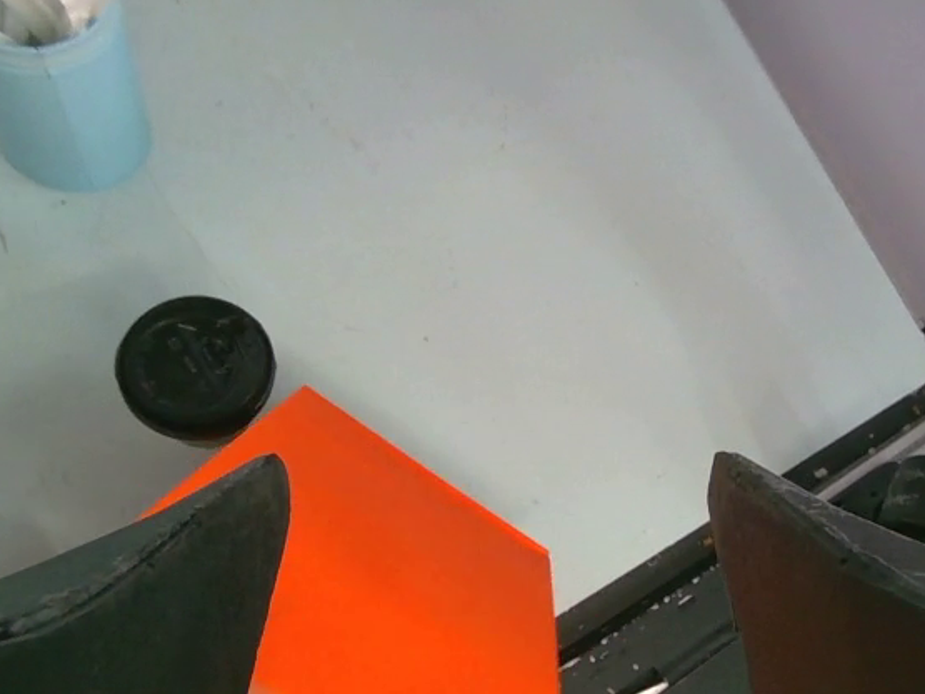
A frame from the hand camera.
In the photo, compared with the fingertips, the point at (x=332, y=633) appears lower.
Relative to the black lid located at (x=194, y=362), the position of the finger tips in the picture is lower.
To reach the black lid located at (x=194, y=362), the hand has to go left.
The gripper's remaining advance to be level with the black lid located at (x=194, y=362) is 19.9 cm.
